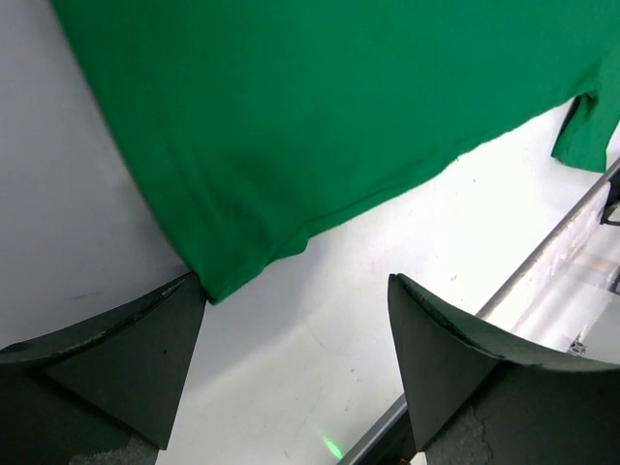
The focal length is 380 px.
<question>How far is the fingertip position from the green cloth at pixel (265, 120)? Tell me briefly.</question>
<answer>Distance is 6.2 cm.</answer>
